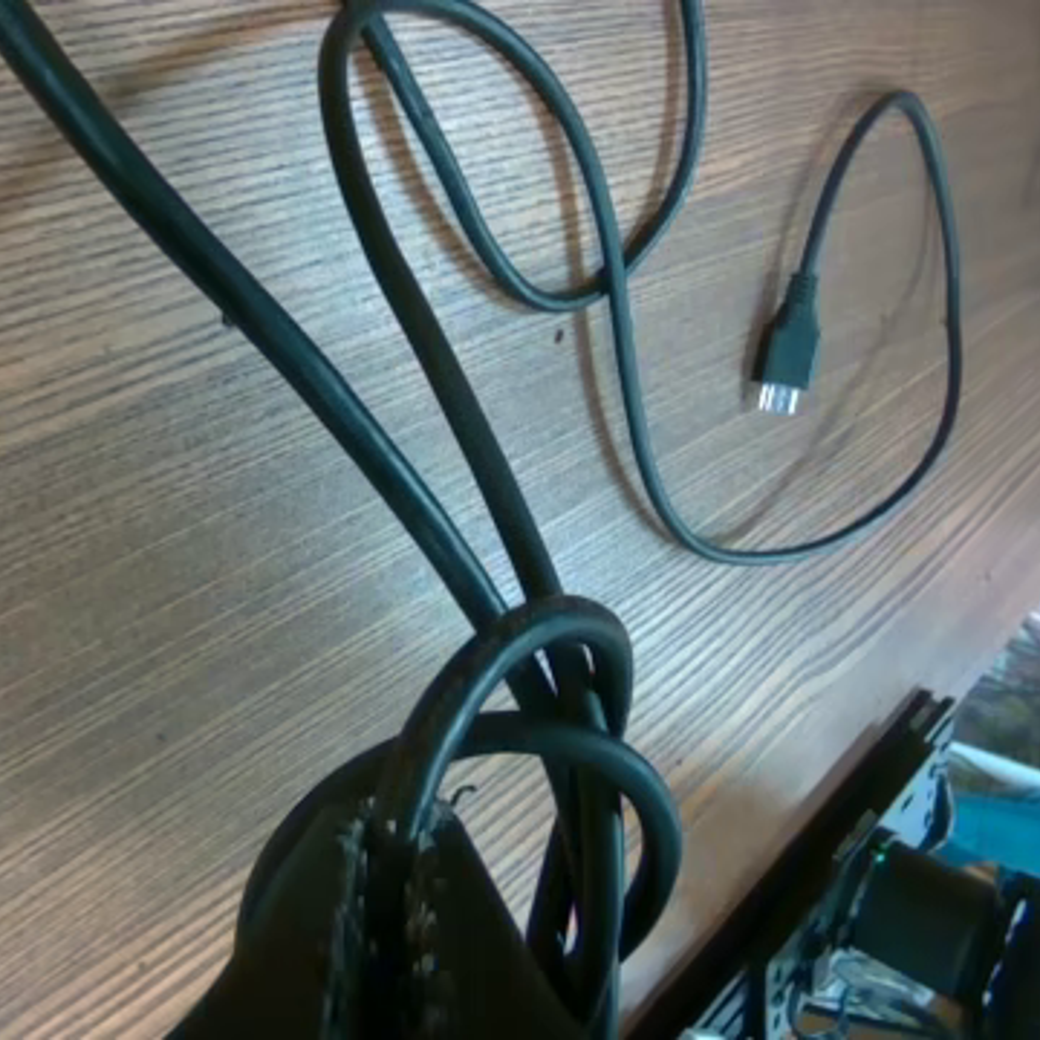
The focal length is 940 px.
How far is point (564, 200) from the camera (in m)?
0.26
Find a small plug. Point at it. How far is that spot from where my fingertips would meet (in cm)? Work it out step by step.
Where the fingertips would meet: at (385, 854), depth ≈ 9.5 cm
Small plug: at (787, 348), depth ≈ 34.7 cm
Ahead = object depth - fingertip depth = 34.7 - 9.5 = 25.2 cm
Right of the fingertips ≈ 14.7 cm
Down from the fingertips ≈ -9.9 cm
Straight-line distance = sqrt(ahead^2 + right^2 + down^2) = sqrt(25.2^2 + 14.7^2 + (-9.9)^2) = 30.8 cm
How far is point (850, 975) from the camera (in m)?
0.49
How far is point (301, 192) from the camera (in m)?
0.21
